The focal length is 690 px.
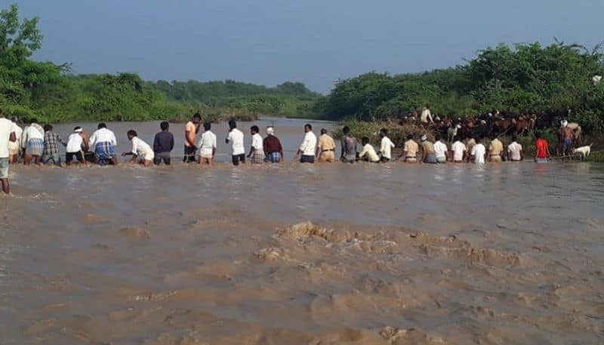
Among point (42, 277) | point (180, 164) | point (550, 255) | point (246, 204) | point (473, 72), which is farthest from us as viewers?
point (473, 72)

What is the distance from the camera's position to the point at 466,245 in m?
6.55

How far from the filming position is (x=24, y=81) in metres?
33.7

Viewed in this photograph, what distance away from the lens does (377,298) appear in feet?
15.6

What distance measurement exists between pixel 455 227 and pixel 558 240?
1077 millimetres

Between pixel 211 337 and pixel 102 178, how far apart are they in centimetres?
819

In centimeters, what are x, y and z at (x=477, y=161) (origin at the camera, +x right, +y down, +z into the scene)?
(461, -30, 1806)

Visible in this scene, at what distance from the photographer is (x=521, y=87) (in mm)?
31969

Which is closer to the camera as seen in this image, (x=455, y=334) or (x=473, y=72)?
(x=455, y=334)

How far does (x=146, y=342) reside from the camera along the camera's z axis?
385 cm

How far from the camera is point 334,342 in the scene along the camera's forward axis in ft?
12.9

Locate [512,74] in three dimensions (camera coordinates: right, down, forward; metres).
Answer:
(9.94, -4.64, 32.50)

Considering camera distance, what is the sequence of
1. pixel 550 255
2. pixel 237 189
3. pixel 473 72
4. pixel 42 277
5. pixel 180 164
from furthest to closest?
pixel 473 72
pixel 180 164
pixel 237 189
pixel 550 255
pixel 42 277

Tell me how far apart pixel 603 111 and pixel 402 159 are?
8.20 m

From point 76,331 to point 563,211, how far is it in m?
7.14

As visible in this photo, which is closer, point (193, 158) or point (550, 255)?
point (550, 255)

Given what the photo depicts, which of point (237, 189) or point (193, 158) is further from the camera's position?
point (193, 158)

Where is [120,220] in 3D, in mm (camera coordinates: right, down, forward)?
(-1953, 520, 7398)

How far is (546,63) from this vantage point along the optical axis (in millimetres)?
31969

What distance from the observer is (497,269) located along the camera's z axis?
576cm

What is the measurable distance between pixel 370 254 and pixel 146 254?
6.34ft

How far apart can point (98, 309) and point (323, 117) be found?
62094 mm

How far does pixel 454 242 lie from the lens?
668cm
